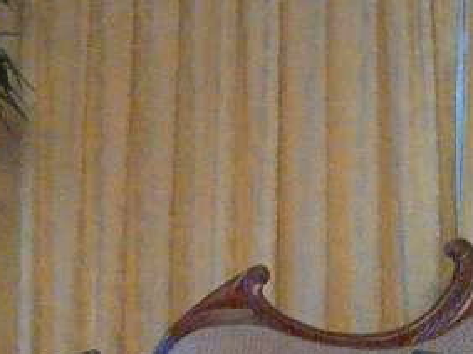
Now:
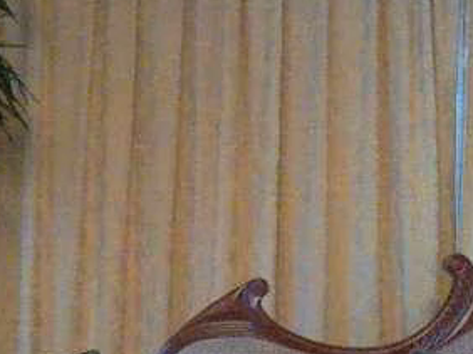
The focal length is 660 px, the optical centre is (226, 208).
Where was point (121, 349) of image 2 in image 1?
[122, 339]
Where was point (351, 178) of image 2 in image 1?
[351, 164]
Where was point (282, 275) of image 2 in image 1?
[283, 263]
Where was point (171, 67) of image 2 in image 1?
[169, 54]
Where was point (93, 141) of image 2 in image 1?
[90, 130]
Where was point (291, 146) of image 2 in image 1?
[290, 133]
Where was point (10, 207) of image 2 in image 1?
[8, 197]
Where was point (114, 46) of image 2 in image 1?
[111, 33]
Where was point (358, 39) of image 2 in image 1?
[357, 23]
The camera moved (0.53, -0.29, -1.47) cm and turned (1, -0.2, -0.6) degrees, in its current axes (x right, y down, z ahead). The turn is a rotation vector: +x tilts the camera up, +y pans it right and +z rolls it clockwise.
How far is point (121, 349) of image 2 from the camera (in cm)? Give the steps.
Match in image 1: (122, 339)
Lens distortion: small
With the camera's turn undone = (122, 339) rotated by (-1, 0.2, 0.6) degrees = (123, 350)
Parallax in x = 123 - 121 = 2 px, too small to triangulate
Estimated depth ≈ 238.3 cm
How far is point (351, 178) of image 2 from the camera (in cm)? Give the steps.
Match in image 1: (351, 164)
Lens distortion: small
With the camera's turn undone = (351, 164) rotated by (-1, 0.2, 0.6) degrees = (354, 177)
Parallax in x = 354 - 351 = 3 px, too small to triangulate
Estimated depth ≈ 235.7 cm
